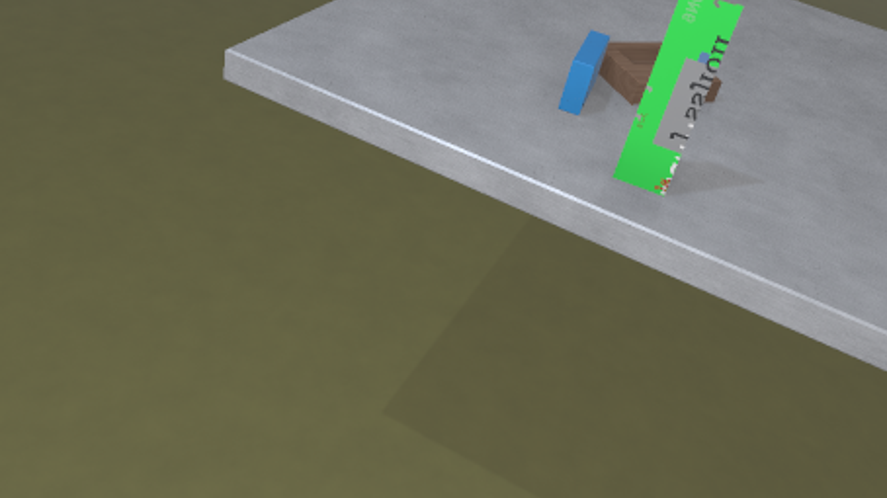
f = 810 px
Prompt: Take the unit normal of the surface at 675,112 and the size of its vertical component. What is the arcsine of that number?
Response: around 0 deg

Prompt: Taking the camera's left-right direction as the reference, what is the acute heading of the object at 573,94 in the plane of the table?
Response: around 70 deg

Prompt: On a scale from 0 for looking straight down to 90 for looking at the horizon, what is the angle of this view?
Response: around 52 deg

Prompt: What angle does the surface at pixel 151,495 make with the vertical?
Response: around 90 deg

